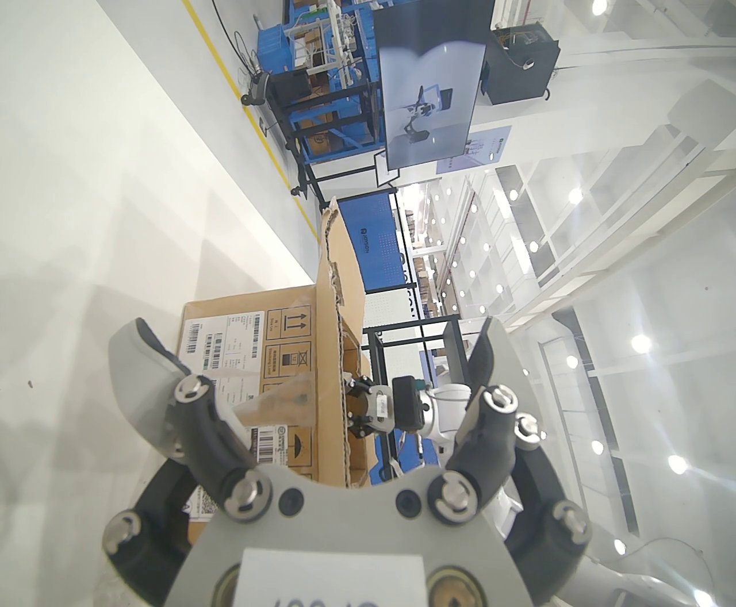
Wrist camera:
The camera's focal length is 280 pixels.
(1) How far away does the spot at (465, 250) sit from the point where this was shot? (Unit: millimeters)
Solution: Close to 5613 millimeters.
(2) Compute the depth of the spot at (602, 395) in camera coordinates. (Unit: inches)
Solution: Its depth is about 166.1 inches.
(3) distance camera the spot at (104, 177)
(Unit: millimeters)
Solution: It's 228 millimeters away.
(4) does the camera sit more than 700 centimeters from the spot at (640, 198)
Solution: no
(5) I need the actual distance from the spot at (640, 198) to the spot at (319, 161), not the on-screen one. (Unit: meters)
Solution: Looks like 4.151 meters.
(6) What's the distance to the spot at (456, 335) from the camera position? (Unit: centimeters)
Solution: Estimated at 105.8 centimeters.
